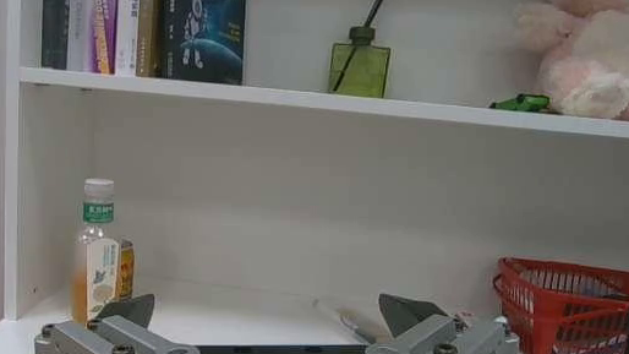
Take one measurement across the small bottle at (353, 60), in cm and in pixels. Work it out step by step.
Real size ≈ 8.4 cm
Edge pixels: (332, 57), (388, 65)
Apparent size = sqrt((388 - 332)^2 + (65 - 57)^2) = 57 px
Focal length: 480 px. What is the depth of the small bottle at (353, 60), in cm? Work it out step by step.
Depth = focal length * real size / apparent size = 480 * 8.4 / 57 = 70.7 cm
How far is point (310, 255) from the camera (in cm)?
82.2
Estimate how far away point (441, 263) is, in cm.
80.0
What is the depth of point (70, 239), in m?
0.782
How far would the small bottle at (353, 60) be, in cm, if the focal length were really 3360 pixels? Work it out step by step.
Depth = focal length * real size / apparent size = 3360 * 8.4 / 57 = 495.2 cm
